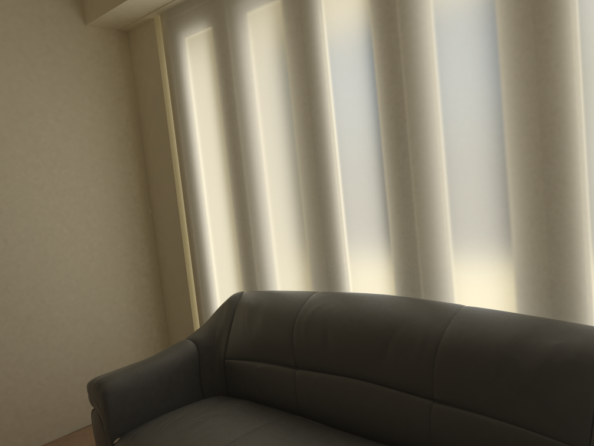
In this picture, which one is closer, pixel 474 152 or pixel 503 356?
pixel 503 356

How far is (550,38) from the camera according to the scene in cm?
183

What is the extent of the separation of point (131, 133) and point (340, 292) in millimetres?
2121

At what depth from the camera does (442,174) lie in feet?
7.15

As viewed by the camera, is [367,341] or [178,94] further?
[178,94]

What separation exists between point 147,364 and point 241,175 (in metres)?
1.15

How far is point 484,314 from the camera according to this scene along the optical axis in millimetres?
1882

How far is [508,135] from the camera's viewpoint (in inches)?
77.8

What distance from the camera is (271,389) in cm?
241

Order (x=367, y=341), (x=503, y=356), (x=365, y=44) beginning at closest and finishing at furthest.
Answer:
(x=503, y=356)
(x=367, y=341)
(x=365, y=44)

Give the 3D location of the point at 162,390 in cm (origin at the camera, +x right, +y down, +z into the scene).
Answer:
(-65, 81, 252)

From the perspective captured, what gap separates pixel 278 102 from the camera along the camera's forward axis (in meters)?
2.76

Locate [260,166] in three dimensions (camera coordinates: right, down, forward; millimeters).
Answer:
(-202, -314, 2919)

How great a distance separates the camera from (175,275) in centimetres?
369

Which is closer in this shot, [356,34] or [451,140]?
[451,140]

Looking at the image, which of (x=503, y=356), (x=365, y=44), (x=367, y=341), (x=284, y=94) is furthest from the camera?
(x=284, y=94)

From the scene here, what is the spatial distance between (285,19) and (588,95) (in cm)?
149

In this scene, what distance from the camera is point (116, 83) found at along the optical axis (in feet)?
11.9

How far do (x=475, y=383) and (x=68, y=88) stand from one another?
2976mm

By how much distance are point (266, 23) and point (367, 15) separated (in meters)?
0.65

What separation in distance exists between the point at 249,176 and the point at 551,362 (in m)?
1.87

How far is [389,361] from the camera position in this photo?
1979mm

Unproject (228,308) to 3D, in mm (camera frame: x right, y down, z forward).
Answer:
(-368, 460, 2804)
